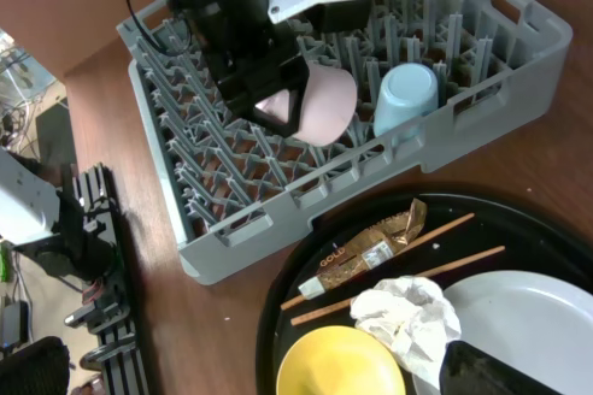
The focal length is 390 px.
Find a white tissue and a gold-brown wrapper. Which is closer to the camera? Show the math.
White tissue: at (404, 313), depth ≈ 37.0 cm
Gold-brown wrapper: at (395, 230), depth ≈ 44.1 cm
Comparison: 37.0 < 44.1
Answer: white tissue
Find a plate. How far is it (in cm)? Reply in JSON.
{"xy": [535, 320], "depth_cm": 36.8}
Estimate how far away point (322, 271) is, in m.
0.438
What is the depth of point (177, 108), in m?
0.675
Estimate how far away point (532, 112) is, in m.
0.447
